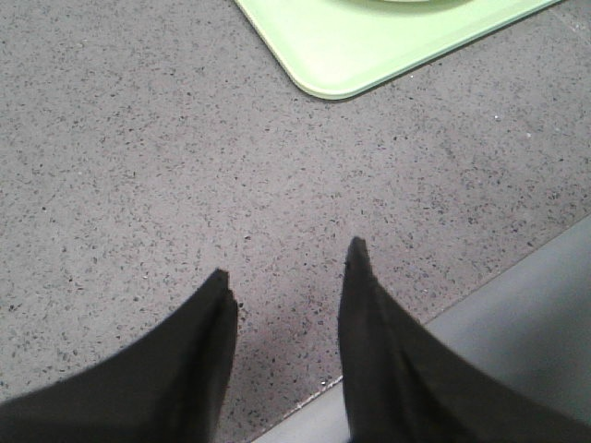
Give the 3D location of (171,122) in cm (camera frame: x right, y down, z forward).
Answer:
(-8.8, -5.5, 31.8)

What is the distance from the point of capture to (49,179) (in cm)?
29.4

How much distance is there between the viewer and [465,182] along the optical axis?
0.30 metres

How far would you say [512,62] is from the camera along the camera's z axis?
354 mm

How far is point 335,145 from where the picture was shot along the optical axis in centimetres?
31.4

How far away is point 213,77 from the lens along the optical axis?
1.106 ft

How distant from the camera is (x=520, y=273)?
27.5 centimetres

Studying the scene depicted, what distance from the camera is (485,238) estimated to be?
0.937 ft

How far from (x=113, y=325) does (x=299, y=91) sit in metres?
0.20

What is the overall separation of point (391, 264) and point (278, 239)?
70 mm

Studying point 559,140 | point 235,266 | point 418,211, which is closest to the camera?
point 235,266

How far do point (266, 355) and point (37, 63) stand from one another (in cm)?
27.1

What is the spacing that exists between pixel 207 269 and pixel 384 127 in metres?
0.16

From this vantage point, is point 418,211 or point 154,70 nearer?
point 418,211

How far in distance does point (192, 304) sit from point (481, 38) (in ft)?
1.16

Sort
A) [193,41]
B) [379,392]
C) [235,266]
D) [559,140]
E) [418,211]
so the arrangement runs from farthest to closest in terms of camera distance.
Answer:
[193,41] → [559,140] → [418,211] → [235,266] → [379,392]

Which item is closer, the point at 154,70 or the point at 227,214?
the point at 227,214

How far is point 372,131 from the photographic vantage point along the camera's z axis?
320 millimetres

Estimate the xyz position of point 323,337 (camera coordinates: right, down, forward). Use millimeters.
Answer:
(15, 77, 255)

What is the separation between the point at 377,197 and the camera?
29.6 centimetres

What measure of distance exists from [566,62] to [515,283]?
19.5 centimetres

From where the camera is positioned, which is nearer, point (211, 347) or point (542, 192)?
point (211, 347)

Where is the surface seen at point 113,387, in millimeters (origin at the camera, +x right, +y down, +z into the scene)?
(-26, 27, 66)
